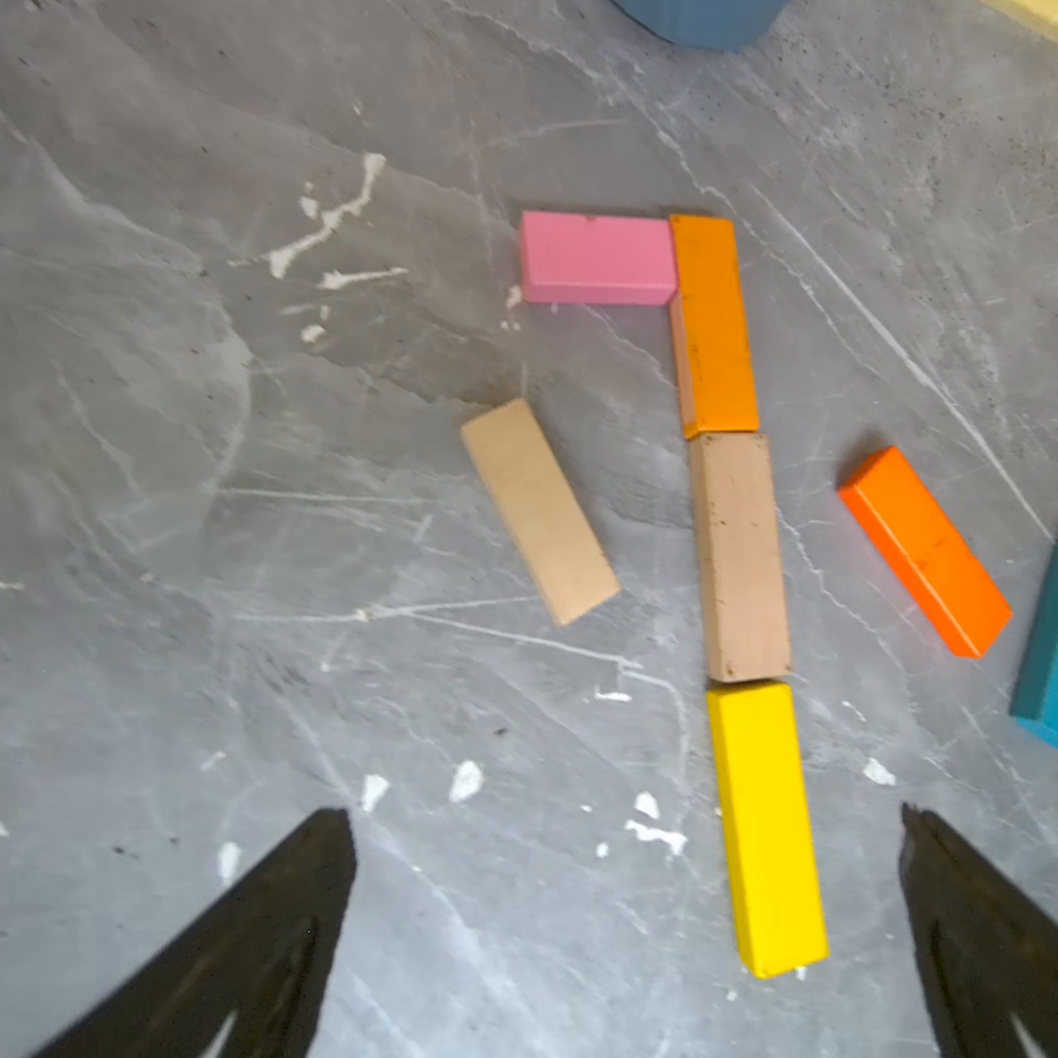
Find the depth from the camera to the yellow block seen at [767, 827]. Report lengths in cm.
~21.6 cm

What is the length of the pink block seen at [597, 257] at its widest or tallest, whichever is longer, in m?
~0.062 m

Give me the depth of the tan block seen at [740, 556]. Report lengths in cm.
~23.0 cm

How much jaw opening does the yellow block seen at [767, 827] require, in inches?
~1.3 in

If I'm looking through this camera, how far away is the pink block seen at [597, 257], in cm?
~23.3 cm

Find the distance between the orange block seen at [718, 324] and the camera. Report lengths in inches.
~9.6 in

